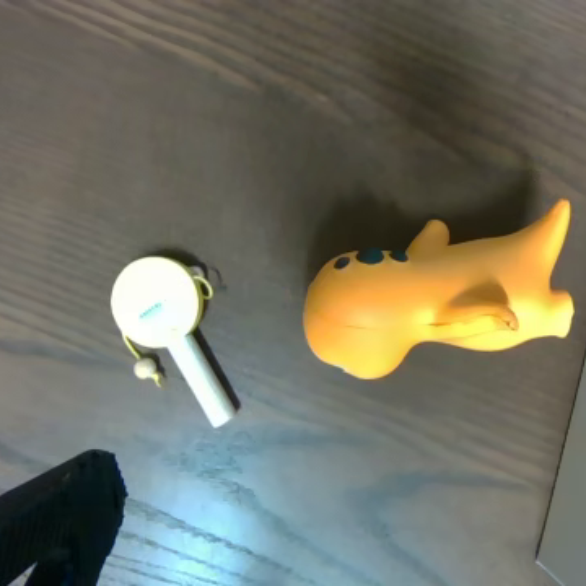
1. one word, left or right: which side of the short handle is the yellow toy on in the picture?
right
2. Would the fingertips stop short of being level with the short handle if the gripper moved 38 cm the way it points? (Y/N)
N
